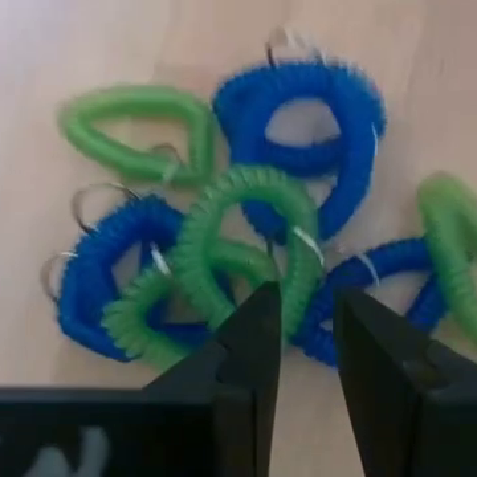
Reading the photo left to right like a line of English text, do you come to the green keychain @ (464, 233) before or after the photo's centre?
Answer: after
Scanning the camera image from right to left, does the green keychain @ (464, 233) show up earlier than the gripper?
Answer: yes
